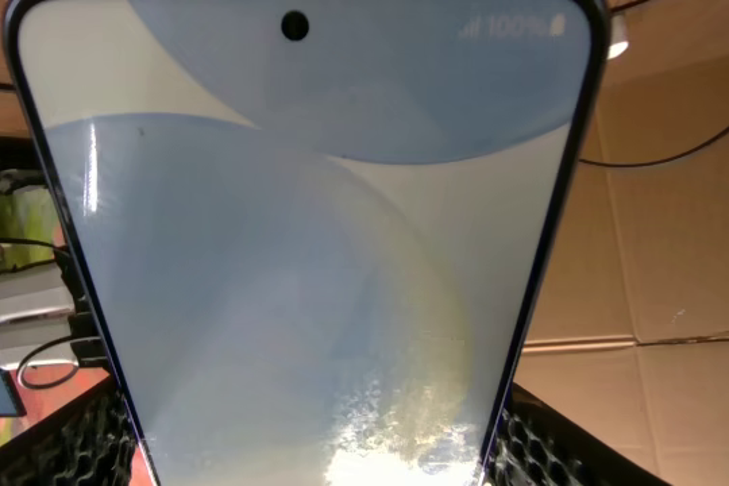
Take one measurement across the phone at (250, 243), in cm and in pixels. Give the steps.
Actual span ~ 7.5 cm
Edges: (69, 243), (550, 243)
Span in pixels = 550 - 69 = 481 px
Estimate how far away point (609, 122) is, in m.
0.755
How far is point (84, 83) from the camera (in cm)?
5.8
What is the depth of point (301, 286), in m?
0.071
